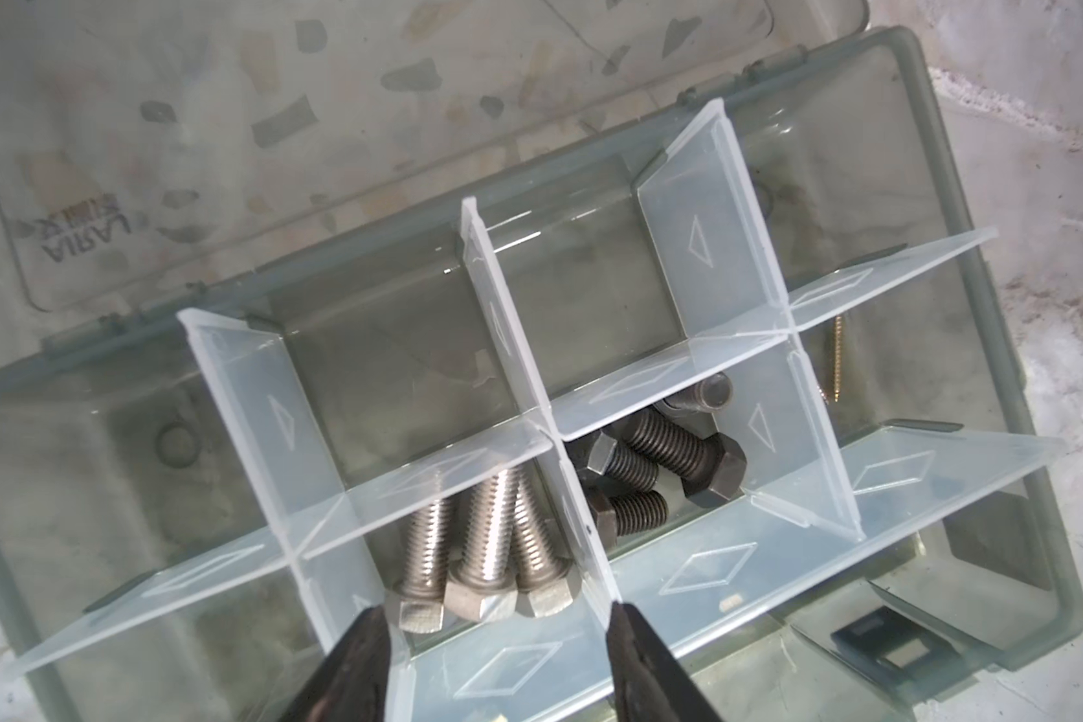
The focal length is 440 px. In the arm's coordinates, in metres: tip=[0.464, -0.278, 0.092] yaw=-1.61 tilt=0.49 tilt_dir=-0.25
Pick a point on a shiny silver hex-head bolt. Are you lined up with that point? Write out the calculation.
Shiny silver hex-head bolt: at (482, 594)
Spot straight below the gripper: (482, 555)
Gap right in the image ≈ -0.001 m
Gap up in the image ≈ -0.011 m
Image right, in the arm's axes = (cos(yaw), sin(yaw)) = (cos(-1.61), sin(-1.61)) = (-0.039, -0.999)
Image up, in the arm's axes = (-sin(yaw), cos(yaw)) = (0.999, -0.039)
Move = gap right × image right + gap up × image up = -0.001 × (-0.039, -0.999) + (-0.011) × (0.999, -0.039) = (-0.011, 0.001) m
New position = tip + move = (0.464, -0.278) + (-0.011, 0.001) = (0.453, -0.277) m
Length of the move = √((-0.011)² + 0.001²) = 0.011 m
Lined up (within 0.02 m)? 0.011 < 0.02, so yes
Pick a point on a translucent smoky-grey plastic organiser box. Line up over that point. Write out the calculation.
Translucent smoky-grey plastic organiser box: at (521, 669)
Spot straight below the gripper: (482, 555)
Gap right in the image ≈ 0.011 m
Gap up in the image ≈ -0.032 m
Image right, in the arm's axes = (cos(yaw), sin(yaw)) = (cos(-1.61), sin(-1.61)) = (-0.039, -0.999)
Image up, in the arm's axes = (-sin(yaw), cos(yaw)) = (0.999, -0.039)
Move = gap right × image right + gap up × image up = 0.011 × (-0.039, -0.999) + (-0.032) × (0.999, -0.039) = (-0.032, -0.010) m
New position = tip + move = (0.464, -0.278) + (-0.032, -0.010) = (0.432, -0.288) m
Length of the move = √((-0.032)² + (-0.010)²) = 0.034 m
Lined up before moving (within 0.02 m)? 0.034 ≥ 0.02, so no
